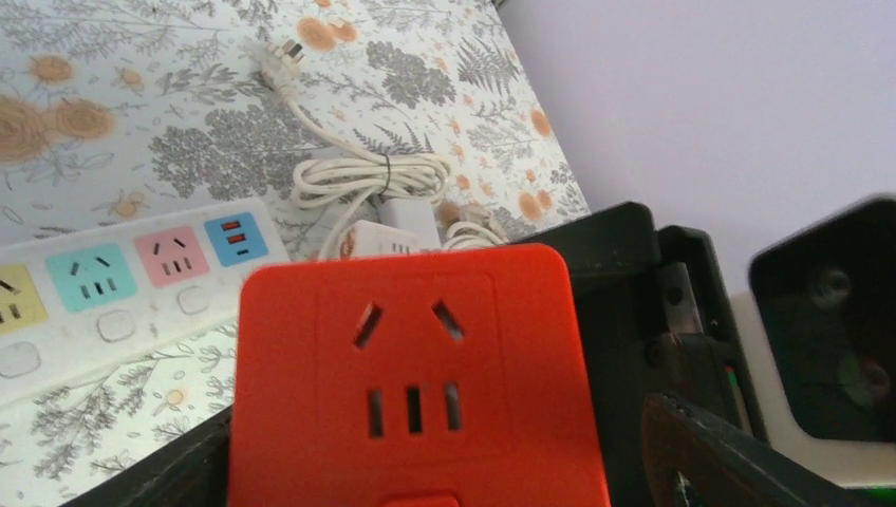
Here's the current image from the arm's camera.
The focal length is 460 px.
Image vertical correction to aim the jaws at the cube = up
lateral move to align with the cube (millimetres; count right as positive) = -7
